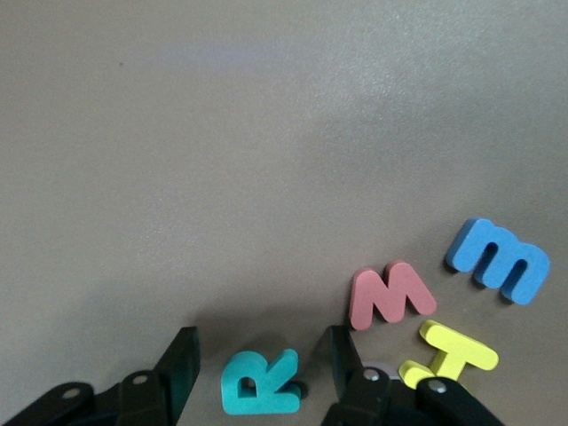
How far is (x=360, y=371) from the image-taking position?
0.113 metres

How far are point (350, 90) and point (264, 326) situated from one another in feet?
0.361

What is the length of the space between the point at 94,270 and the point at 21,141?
0.219 ft

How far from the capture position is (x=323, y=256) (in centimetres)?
15.1

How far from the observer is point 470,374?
0.492 ft

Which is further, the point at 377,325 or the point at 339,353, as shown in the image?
the point at 377,325

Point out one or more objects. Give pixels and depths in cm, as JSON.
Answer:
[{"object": "blue letter", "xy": [496, 260], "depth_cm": 14.0}]

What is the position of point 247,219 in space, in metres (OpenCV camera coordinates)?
(-0.017, 0.002, 0.151)

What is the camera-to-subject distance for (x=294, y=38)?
0.147 m

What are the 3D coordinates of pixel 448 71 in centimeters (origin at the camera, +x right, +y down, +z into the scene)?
(6.9, -6.0, 14.4)

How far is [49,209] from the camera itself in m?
0.155

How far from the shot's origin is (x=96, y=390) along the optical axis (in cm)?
15.9

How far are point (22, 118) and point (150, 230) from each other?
0.252ft

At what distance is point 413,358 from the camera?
0.495 ft

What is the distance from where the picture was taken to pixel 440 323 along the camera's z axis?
14.9 centimetres

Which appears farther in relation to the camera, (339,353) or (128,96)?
(128,96)

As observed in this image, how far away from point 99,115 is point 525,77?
0.605ft
